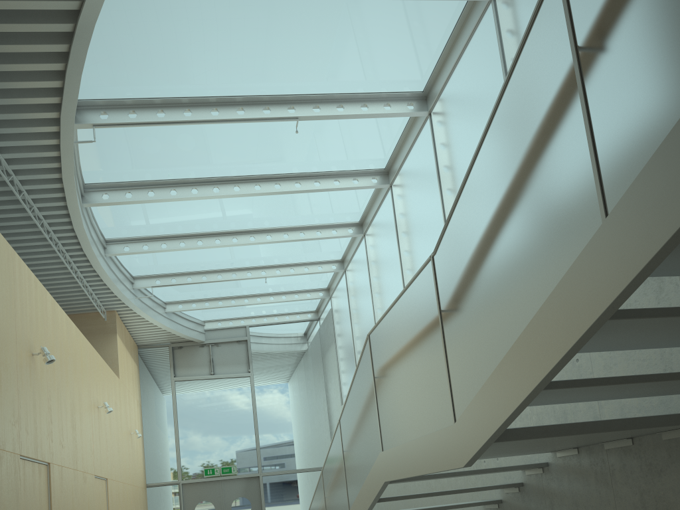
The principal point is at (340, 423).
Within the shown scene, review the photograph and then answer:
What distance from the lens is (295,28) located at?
5.64 meters

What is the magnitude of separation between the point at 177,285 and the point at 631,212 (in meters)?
10.6

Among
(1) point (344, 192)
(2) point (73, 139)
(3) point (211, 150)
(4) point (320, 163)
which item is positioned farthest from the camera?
(1) point (344, 192)

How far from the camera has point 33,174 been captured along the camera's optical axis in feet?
21.2

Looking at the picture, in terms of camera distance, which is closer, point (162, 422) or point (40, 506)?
point (40, 506)

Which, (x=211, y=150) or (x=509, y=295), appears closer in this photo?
(x=509, y=295)

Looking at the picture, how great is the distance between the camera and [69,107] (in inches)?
214

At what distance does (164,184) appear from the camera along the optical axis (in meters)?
7.98

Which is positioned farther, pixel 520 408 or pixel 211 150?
pixel 211 150

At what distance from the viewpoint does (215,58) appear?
5839 millimetres

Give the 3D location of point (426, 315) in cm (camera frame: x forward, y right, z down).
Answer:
(346, 53, -67)

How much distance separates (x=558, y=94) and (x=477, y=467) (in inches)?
188

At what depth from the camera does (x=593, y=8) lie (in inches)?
72.1

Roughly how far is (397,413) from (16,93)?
468 cm

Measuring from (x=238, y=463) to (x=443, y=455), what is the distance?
1151 cm

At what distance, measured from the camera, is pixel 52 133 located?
5.91 meters

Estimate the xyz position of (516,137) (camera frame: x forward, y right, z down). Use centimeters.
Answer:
(233, 73, -118)

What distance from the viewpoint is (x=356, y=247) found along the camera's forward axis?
10889 millimetres

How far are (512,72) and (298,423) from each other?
1269 centimetres

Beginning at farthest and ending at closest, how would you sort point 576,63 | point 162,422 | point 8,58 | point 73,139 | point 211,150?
point 162,422 > point 211,150 > point 73,139 > point 8,58 > point 576,63

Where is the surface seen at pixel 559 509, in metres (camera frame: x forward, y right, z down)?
(4.92, 1.92, 0.75)

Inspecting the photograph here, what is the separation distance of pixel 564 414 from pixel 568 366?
40cm

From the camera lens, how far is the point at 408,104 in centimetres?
713
